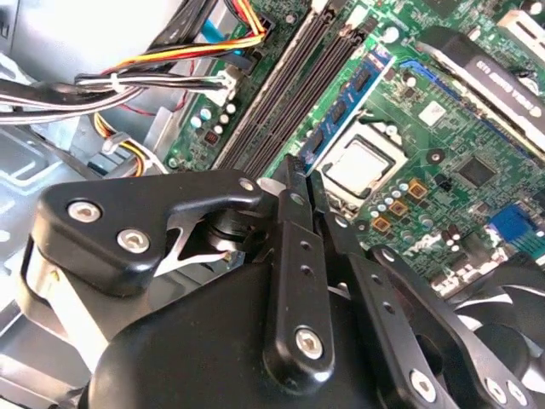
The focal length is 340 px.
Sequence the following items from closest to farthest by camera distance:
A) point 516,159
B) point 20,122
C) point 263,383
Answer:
1. point 263,383
2. point 20,122
3. point 516,159

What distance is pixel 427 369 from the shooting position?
72mm

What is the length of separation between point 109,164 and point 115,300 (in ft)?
0.775

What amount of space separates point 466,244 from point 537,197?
2.22 inches

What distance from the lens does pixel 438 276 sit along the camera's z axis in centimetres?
28.0

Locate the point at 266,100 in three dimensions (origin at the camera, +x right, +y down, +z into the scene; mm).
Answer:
(-3, -66, 220)

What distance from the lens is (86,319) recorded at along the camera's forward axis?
0.067 metres

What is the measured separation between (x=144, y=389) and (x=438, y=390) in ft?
0.188

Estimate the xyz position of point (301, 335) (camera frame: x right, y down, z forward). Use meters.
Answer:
(0.006, 0.027, 0.067)

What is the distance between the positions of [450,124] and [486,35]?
0.053m

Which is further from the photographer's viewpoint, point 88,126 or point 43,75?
point 43,75

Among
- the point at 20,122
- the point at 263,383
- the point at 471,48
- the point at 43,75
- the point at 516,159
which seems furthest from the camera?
the point at 43,75

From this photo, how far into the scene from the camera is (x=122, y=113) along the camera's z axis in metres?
0.261

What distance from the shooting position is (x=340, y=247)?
11.2cm

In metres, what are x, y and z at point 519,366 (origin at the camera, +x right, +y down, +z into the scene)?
(0.124, 0.083, 0.167)

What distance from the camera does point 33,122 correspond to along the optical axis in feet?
0.594

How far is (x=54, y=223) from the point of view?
0.068 m

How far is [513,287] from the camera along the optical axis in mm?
198

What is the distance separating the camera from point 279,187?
139 mm

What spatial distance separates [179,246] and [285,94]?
149mm

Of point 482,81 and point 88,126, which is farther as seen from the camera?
point 88,126

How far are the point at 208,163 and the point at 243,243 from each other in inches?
6.10

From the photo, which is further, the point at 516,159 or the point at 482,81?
the point at 516,159
